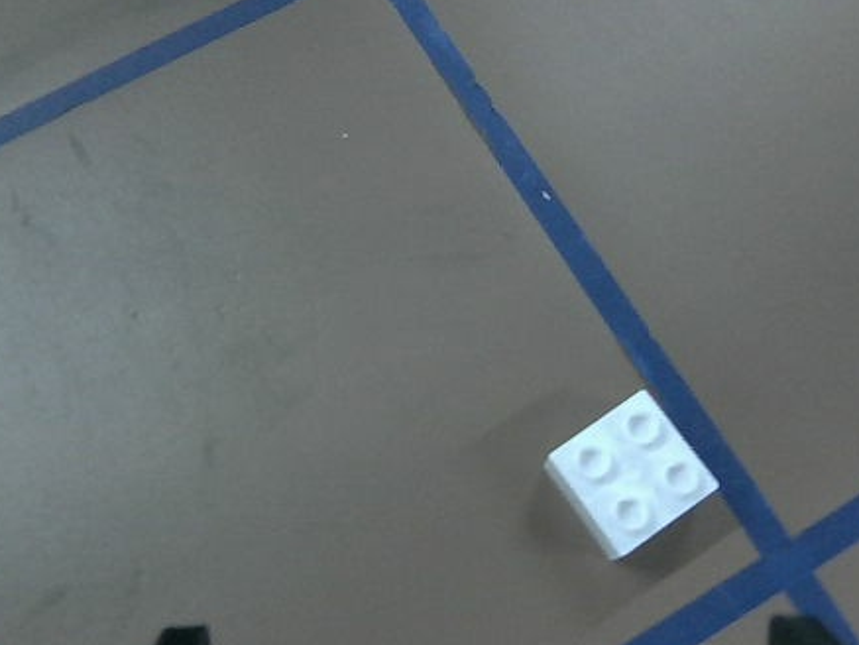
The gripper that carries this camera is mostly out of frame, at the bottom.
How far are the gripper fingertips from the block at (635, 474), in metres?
0.091
